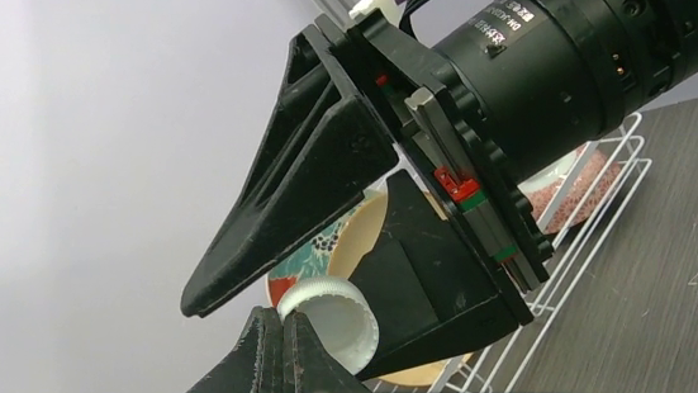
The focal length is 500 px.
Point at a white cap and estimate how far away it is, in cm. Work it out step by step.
Position in the image: (333, 304)
Endpoints: (296, 285), (377, 348)
Apparent span = sqrt((377 - 296)**2 + (348 - 285)**2) = 103 px
True span ~ 3.0 cm
Distance = focal length * true span / apparent span = 500 * 3.0 / 103 = 14.6 cm
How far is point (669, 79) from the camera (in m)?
0.151
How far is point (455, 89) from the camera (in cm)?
13.2
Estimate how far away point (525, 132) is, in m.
0.151
